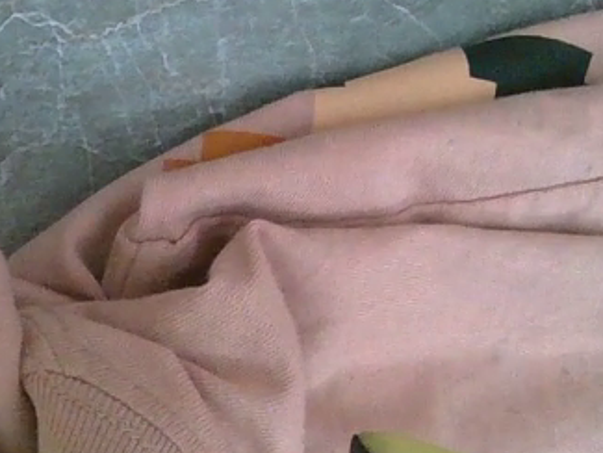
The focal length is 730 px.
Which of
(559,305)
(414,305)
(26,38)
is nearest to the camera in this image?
(26,38)

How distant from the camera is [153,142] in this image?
0.14 m

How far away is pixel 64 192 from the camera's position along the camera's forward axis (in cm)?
13.8

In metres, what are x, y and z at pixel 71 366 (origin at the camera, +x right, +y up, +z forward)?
(-0.037, -0.022, 0.113)

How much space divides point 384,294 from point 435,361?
28 millimetres

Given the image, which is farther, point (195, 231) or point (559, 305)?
point (559, 305)

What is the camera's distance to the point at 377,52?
0.16m

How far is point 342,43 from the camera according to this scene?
0.16 metres

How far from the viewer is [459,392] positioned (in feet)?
0.58

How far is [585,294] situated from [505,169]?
0.128 ft

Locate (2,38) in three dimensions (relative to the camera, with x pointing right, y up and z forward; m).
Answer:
(-0.053, 0.033, 0.122)

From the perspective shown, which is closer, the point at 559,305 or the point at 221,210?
the point at 221,210

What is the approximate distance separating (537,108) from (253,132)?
0.206ft

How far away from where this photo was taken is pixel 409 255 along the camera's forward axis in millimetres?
153

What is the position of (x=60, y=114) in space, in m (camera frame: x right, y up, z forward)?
(-0.045, 0.021, 0.132)

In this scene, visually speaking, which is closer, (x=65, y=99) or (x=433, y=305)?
(x=65, y=99)

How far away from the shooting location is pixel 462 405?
0.18 metres

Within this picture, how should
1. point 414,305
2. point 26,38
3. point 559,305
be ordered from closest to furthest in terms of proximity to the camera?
point 26,38 < point 414,305 < point 559,305

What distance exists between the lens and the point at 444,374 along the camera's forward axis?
175 millimetres

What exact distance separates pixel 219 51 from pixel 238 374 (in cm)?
6.3

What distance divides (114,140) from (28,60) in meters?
0.02

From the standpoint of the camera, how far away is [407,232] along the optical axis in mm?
152
